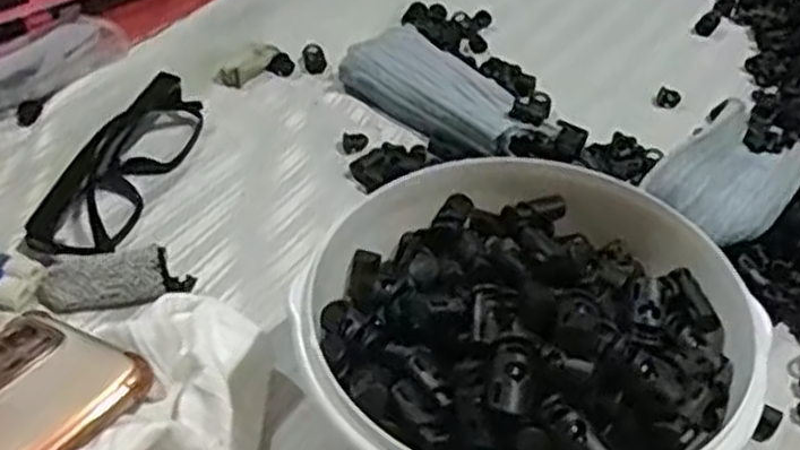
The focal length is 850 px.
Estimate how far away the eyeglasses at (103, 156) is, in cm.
43.7
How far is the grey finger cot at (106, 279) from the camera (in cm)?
38.5
